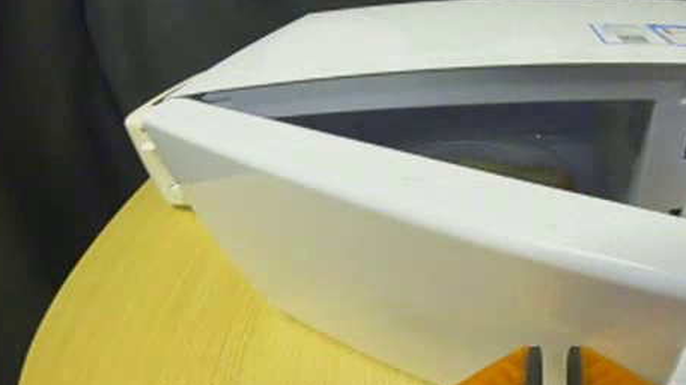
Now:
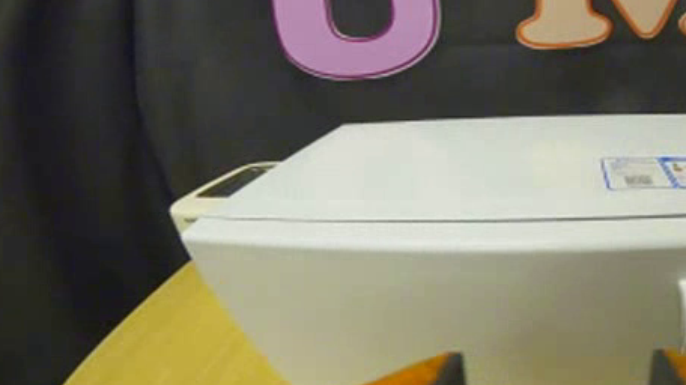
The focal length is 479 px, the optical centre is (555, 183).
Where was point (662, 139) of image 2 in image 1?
[645, 13]
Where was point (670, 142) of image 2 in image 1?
[653, 15]
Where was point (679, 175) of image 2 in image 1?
[671, 36]
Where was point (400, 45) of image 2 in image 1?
out of view
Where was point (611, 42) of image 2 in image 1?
out of view
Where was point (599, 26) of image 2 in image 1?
out of view
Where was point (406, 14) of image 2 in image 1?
out of view
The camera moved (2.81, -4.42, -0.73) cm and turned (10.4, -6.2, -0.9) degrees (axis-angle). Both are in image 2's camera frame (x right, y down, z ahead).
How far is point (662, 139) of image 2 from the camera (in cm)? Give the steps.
Same point in image 1: (645, 13)
Lens distortion: too large to triangulate
Depth by eye ≈ 38.7 cm
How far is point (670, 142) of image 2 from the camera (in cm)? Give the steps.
Same point in image 1: (653, 15)
Lens distortion: too large to triangulate
Depth by eye ≈ 37.7 cm
